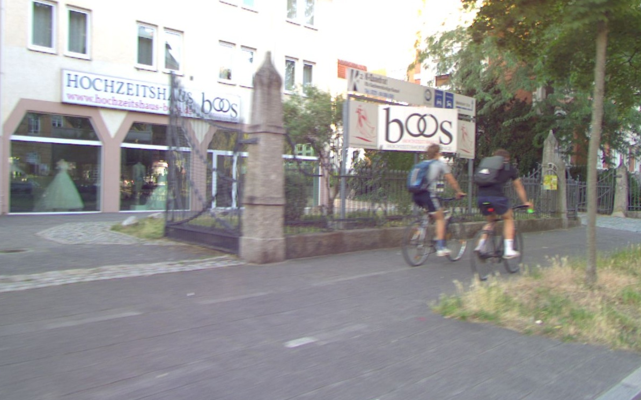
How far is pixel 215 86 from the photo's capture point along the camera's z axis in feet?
66.1

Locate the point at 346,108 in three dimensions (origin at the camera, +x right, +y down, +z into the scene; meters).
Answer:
(0.54, -1.92, 11.66)

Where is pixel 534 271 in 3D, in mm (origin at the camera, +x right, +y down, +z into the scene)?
(2914, 940, 7687)

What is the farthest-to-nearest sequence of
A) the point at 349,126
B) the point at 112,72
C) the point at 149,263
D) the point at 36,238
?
the point at 112,72 → the point at 349,126 → the point at 36,238 → the point at 149,263

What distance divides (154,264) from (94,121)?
1163 centimetres

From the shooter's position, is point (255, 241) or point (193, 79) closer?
point (255, 241)

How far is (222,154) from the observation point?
340 inches

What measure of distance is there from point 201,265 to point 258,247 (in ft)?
3.34

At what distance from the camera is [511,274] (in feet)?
25.6

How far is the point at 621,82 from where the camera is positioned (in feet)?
51.3

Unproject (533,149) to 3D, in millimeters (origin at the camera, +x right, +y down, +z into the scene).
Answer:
(10304, -2378, 27059)

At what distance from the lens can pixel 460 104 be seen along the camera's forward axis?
14911 mm

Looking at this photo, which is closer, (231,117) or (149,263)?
(149,263)

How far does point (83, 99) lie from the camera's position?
53.5 ft

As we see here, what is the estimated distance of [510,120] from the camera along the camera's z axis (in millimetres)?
27289

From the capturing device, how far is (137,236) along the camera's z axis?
9.93m

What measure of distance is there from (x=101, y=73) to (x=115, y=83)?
1.78ft

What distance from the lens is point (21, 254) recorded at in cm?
737

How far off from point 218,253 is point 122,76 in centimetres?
1145

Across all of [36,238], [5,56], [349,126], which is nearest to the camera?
[36,238]

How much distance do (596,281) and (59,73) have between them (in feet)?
50.4

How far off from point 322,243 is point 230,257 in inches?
68.4

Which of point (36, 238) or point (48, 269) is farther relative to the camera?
point (36, 238)
